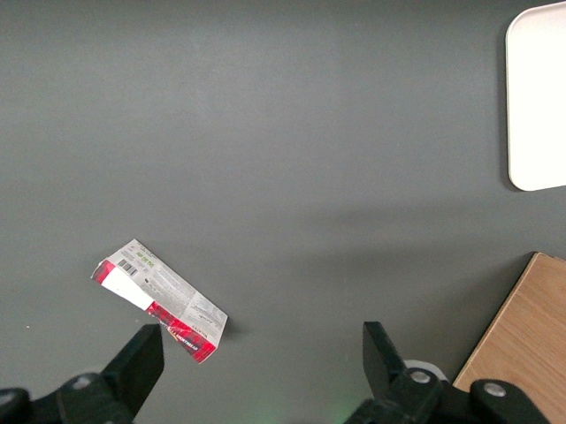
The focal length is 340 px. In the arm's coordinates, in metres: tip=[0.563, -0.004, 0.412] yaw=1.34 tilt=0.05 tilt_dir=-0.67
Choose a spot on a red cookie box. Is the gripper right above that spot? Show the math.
Red cookie box: pixel (160, 301)
Spot straight below the gripper: (282, 195)
Offset right in the image ≈ -0.183 m
Offset up in the image ≈ -0.147 m
Image right, in the arm's axes = (cos(yaw), sin(yaw)) = (cos(1.34), sin(1.34)) = (0.229, 0.973)
Image up, in the arm's axes = (-sin(yaw), cos(yaw)) = (-0.973, 0.229)
Move = offset right × image right + offset up × image up = -0.183 × (0.229, 0.973) + (-0.147) × (-0.973, 0.229) = (0.101, -0.212) m
Goal = tip + move = (0.563, -0.004) + (0.101, -0.212) = (0.664, -0.216) m
Length of the move = √(0.101² + (-0.212)²) = 0.235 m
Lined up (within 0.02 m)? 0.235 ≥ 0.02, so no
